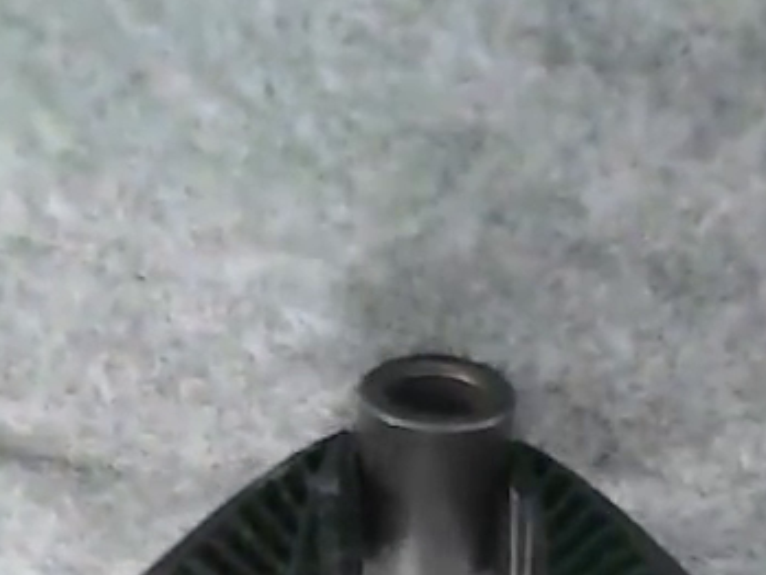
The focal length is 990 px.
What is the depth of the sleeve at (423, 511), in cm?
11.4
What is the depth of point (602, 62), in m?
0.105
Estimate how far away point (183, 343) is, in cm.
11.9
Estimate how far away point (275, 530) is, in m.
0.106
